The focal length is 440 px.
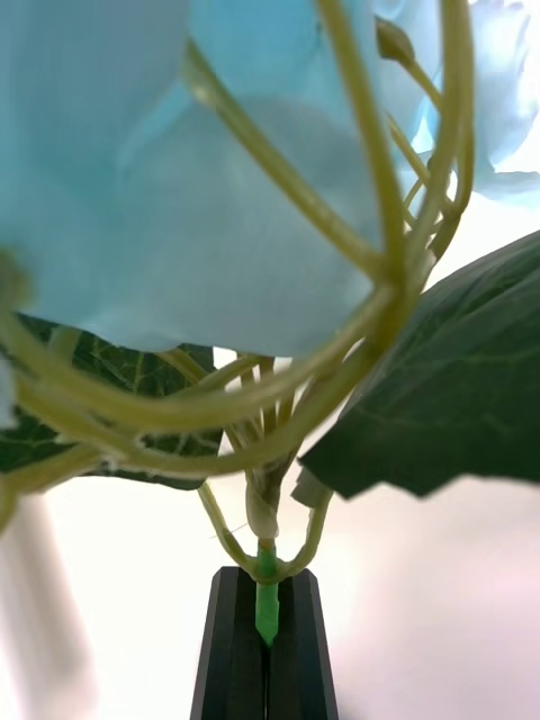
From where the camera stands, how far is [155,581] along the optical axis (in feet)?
0.678

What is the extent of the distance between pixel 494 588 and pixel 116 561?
17.6 centimetres

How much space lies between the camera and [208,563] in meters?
0.206

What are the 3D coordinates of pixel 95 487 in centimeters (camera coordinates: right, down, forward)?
(-8.2, 6.1, 20.9)

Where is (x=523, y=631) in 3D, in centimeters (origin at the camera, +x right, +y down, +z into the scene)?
(11.6, 12.3, 19.8)

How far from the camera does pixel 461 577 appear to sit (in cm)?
20.0

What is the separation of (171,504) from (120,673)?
0.084 metres

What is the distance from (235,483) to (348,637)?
88 mm

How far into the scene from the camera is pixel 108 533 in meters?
0.208

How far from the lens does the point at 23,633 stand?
208 millimetres

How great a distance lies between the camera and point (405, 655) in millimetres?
200

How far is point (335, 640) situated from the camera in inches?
7.93

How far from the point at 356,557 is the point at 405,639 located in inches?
1.72

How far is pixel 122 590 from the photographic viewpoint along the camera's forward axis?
20.7cm

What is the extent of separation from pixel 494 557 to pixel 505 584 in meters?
0.013

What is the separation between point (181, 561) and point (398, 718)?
122mm

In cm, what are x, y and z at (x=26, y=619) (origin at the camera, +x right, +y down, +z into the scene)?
(-11.5, 12.4, 20.8)

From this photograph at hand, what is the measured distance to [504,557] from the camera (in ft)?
0.654
